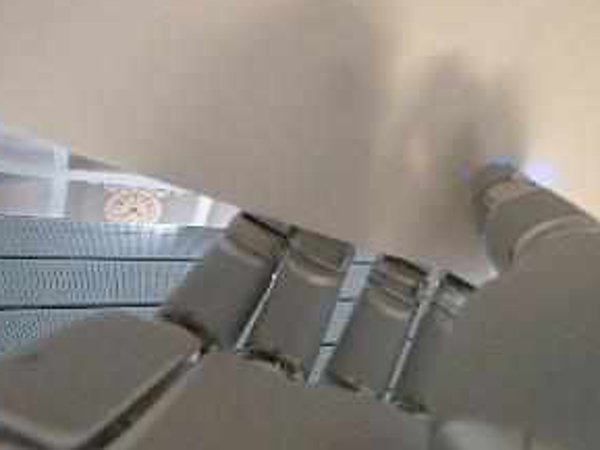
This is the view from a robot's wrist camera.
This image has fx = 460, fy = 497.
Question: Give me the range from the camera to point (243,233). Give it in meters. Answer in a sentence.
Answer: Its depth is about 0.125 metres.

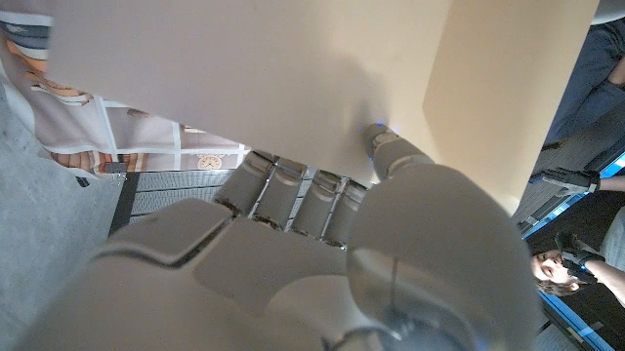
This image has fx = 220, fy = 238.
Question: Give me the range from the camera to the folder @ (322,67). Give it in meters. Answer in a sentence.
Answer: Its depth is about 0.123 metres.

